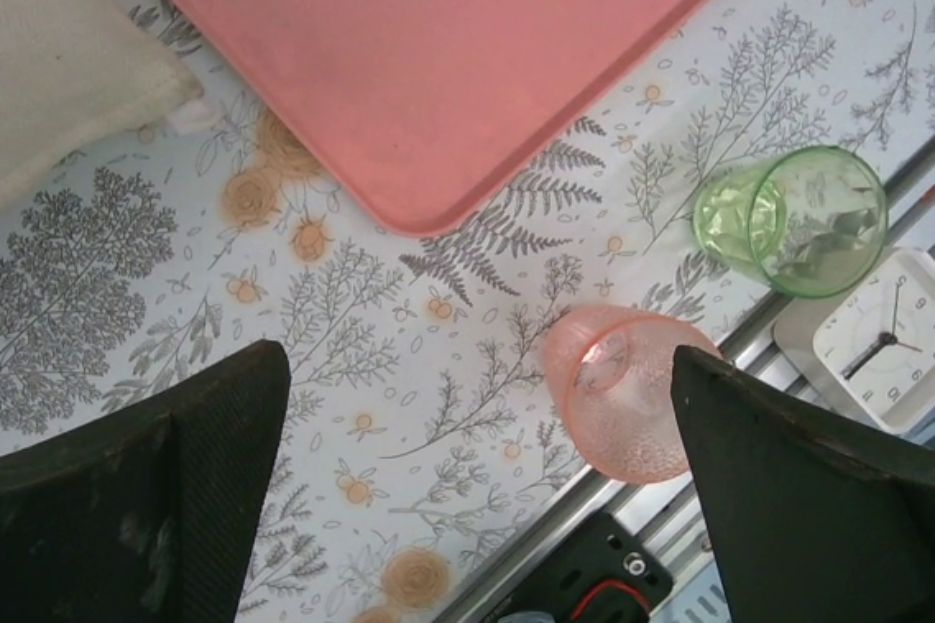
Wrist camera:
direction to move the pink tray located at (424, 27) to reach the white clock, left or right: right
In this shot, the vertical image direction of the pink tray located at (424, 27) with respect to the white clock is up.
